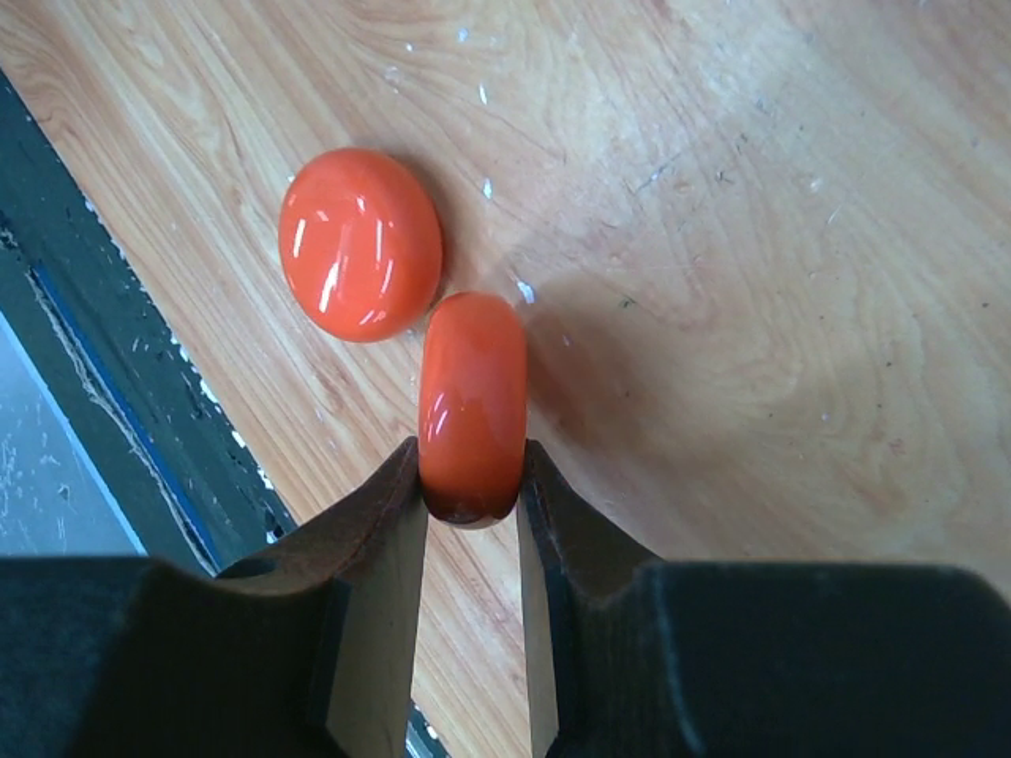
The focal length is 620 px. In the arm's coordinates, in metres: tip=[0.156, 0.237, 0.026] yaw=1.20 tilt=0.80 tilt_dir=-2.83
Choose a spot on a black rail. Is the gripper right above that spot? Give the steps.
Black rail: at (111, 363)
Where the gripper would land: (509, 435)
Offset right in the picture ≈ -0.213 m
Offset up in the picture ≈ -0.012 m (as if seen from straight overhead; perspective puts the point's pixel above the landing spot)
Picture right, in the arm's axes = (cos(yaw), sin(yaw)) = (cos(1.20), sin(1.20)) = (0.362, 0.932)
Picture up, in the arm's axes = (-sin(yaw), cos(yaw)) = (-0.932, 0.362)
Move = offset right · picture right + offset up · picture up = -0.213 · (0.362, 0.932) + (-0.012) · (-0.932, 0.362) = (-0.066, -0.203) m
Goal = tip + move = (0.156, 0.237) + (-0.066, -0.203) = (0.090, 0.034) m
Distance to move = √((-0.066)² + (-0.203)²) = 0.213 m
Lined up (within 0.02 m)? 0.213 ≥ 0.02, so no
